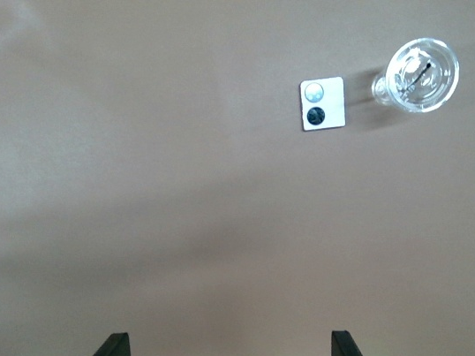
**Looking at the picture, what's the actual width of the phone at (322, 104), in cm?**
7.6 cm

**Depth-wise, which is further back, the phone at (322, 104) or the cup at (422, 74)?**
The phone

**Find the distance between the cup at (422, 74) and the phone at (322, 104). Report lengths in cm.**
18.8 cm

